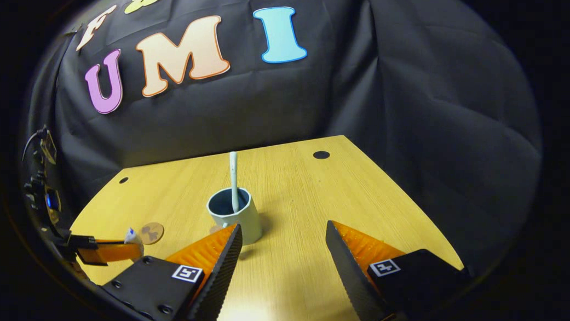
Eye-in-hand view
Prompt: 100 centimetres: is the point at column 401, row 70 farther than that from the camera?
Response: No.

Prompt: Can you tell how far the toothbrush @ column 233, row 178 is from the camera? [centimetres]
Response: About 28.9 centimetres.

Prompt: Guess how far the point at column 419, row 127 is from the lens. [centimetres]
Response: About 55.0 centimetres.

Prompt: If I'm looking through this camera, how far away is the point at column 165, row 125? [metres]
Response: About 0.591 metres.

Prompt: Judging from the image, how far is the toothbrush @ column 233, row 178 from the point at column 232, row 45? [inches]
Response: About 22.2 inches.

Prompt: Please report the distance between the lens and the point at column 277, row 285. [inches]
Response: About 8.1 inches.

